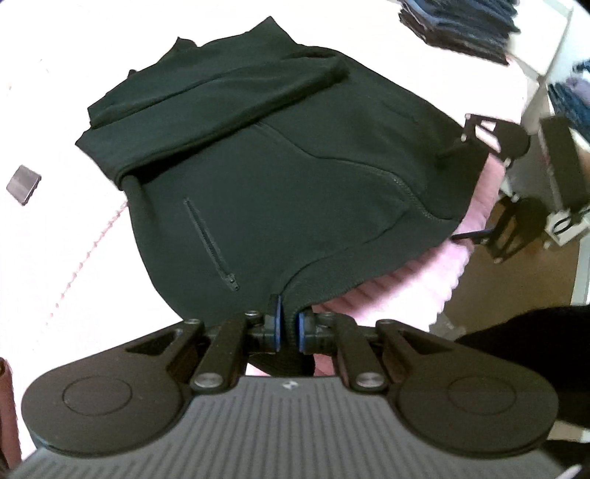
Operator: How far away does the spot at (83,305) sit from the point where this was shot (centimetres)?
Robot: About 26.3 centimetres.
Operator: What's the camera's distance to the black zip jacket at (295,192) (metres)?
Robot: About 0.318 metres.
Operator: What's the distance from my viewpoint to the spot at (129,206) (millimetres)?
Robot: About 316 millimetres.
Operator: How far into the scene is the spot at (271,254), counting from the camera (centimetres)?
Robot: About 28.7 centimetres.
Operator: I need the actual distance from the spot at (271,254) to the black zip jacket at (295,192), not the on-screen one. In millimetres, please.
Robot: About 81 millimetres.
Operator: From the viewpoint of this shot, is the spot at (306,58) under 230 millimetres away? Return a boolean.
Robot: False
